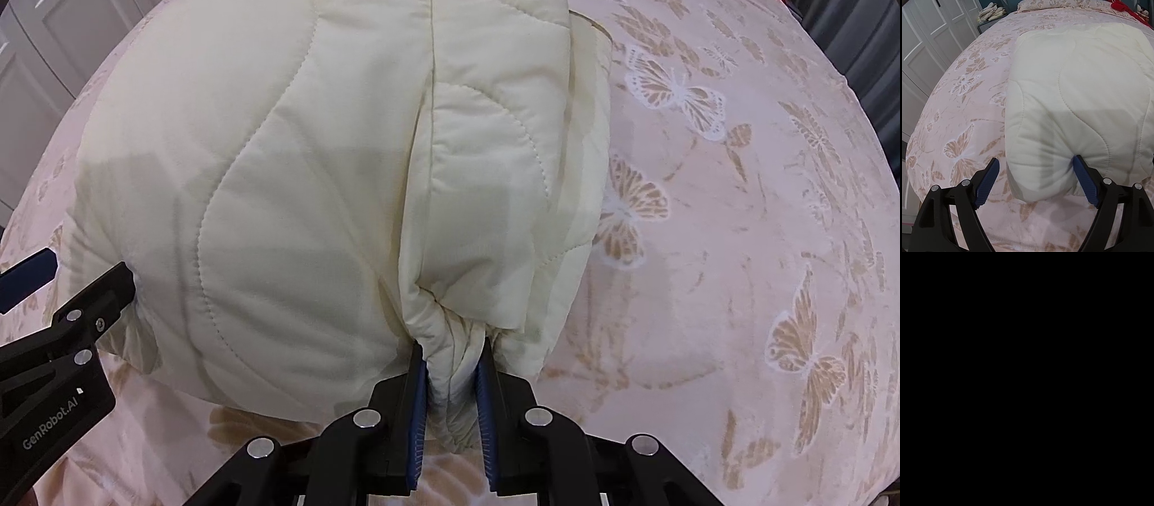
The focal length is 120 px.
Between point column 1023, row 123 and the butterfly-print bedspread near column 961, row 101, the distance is 262 mm.
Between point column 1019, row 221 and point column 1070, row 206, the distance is 78 mm.
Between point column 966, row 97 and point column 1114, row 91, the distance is 323 mm.
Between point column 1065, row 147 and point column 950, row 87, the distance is 423 mm.
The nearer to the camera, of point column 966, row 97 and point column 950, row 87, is point column 966, row 97.
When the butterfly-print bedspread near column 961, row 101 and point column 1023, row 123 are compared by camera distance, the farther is the butterfly-print bedspread near column 961, row 101.
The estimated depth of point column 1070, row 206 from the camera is 130 mm.
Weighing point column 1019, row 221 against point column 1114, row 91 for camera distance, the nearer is point column 1114, row 91.
